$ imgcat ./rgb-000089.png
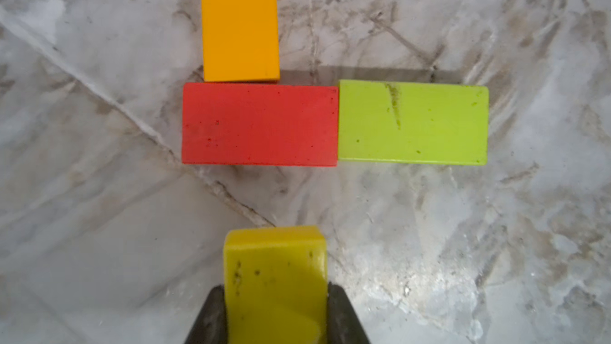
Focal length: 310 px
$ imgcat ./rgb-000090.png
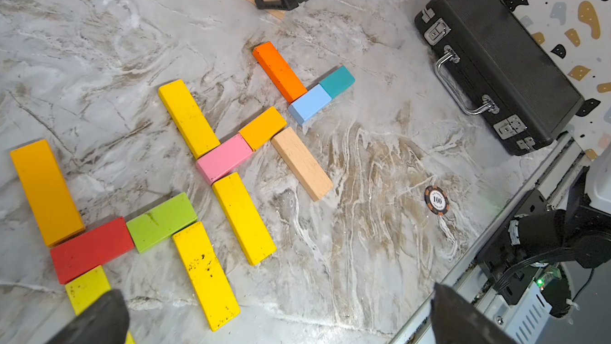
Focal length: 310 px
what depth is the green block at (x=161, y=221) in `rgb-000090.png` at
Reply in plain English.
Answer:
Somewhere near 29.9 cm.
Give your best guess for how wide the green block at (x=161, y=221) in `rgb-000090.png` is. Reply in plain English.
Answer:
Around 3.1 cm across.
